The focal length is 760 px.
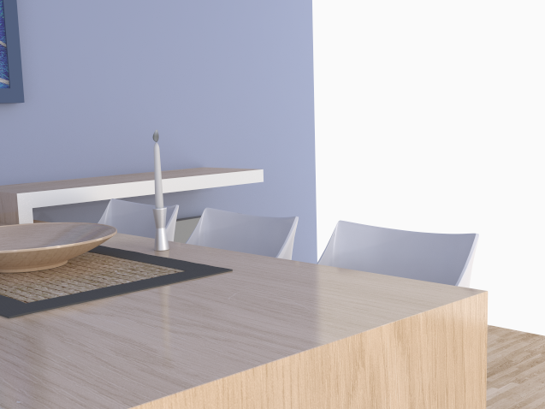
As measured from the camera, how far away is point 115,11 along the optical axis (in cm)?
361

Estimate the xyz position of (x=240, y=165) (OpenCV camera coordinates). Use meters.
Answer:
(-0.18, -0.22, 4.24)

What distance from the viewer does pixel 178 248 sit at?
7.24ft

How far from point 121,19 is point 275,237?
5.73ft

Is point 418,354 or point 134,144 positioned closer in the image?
point 418,354

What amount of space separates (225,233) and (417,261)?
0.75 m

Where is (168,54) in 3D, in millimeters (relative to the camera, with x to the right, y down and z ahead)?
(-525, -760, 3850)

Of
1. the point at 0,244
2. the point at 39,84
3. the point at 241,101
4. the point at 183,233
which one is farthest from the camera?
the point at 241,101

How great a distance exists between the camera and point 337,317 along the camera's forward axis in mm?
1400

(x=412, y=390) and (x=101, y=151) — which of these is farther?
(x=101, y=151)

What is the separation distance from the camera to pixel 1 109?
3.24 metres

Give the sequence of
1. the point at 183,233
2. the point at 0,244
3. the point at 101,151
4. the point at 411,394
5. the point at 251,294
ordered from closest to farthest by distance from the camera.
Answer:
the point at 411,394
the point at 251,294
the point at 0,244
the point at 101,151
the point at 183,233

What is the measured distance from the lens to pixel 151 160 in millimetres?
3808

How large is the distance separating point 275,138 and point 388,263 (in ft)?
7.88

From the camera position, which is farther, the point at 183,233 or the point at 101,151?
the point at 183,233

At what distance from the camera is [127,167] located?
12.2ft

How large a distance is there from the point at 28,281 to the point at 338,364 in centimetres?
87

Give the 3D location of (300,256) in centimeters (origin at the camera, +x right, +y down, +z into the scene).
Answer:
(17, 32, 463)

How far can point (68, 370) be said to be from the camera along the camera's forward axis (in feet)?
3.70

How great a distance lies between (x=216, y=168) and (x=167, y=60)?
60cm

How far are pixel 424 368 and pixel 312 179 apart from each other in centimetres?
325

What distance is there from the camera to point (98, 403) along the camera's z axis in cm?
99

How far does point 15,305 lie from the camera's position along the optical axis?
5.03ft
